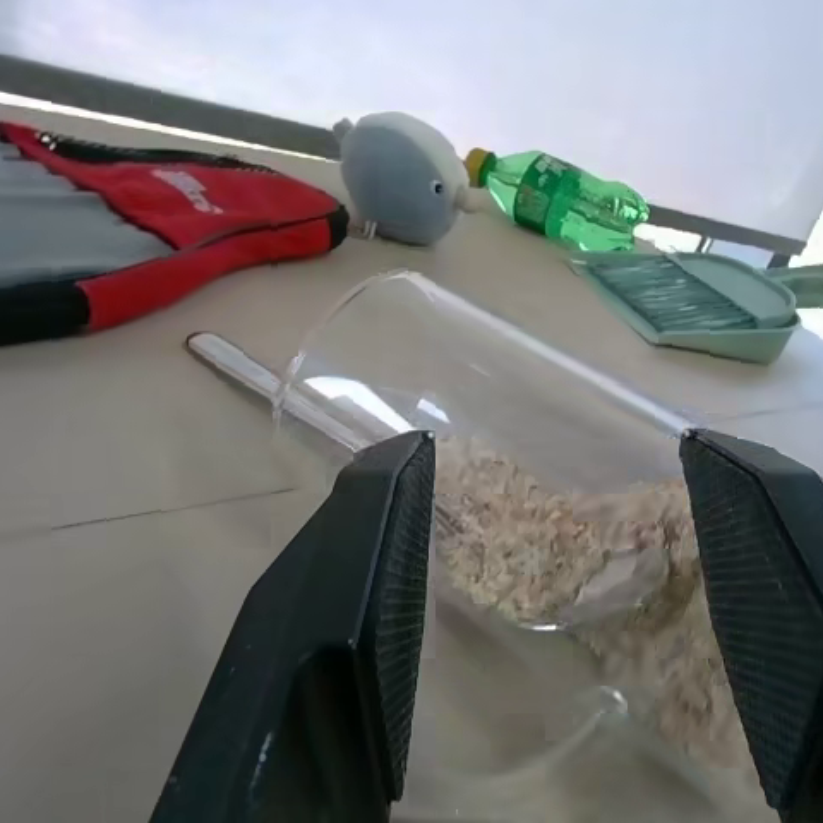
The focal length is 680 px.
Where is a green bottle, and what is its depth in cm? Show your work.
Position in the image: (552, 198)
Edge pixels: (539, 231), (566, 163)
Size in the image = sqrt((566 - 539)^2 + (231 - 163)^2) = 73 px
Real size ≈ 6.0 cm
Distance = focal length * real size / size in the image = 680 * 6.0 / 73 = 55.9 cm
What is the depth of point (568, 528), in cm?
14.4
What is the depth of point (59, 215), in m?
0.25
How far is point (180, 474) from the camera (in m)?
0.17
